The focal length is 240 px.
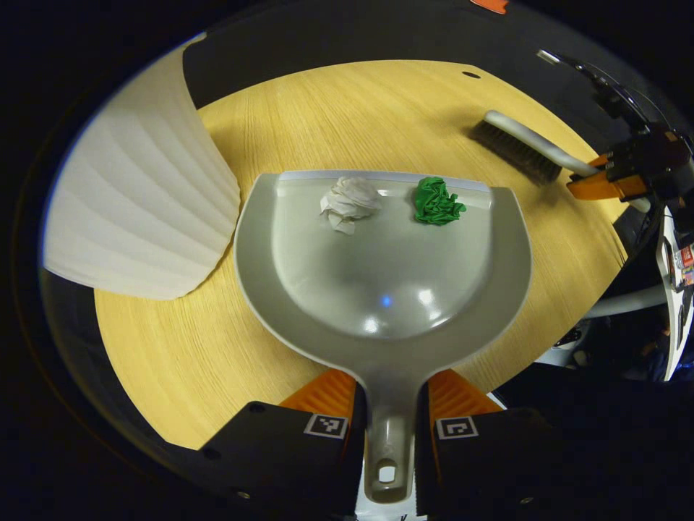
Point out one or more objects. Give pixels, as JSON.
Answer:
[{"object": "wooden desktop", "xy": [215, 347]}]

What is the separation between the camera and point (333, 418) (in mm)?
66

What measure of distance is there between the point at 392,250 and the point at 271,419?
11.6cm

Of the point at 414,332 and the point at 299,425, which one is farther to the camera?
the point at 414,332

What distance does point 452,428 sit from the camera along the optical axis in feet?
0.173

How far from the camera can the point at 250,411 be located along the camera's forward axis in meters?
0.065

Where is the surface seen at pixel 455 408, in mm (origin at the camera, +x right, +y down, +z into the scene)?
(41, 70, 68)

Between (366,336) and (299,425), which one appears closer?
(299,425)

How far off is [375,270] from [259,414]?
0.104 meters

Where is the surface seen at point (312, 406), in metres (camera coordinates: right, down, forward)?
(-0.018, 0.070, 0.079)

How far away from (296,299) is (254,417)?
0.079m

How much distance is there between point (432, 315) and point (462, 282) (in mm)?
30

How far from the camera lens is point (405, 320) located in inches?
4.73

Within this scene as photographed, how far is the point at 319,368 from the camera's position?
0.420 ft

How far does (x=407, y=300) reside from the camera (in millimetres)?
124

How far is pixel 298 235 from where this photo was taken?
0.453 feet

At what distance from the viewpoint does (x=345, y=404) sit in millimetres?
80
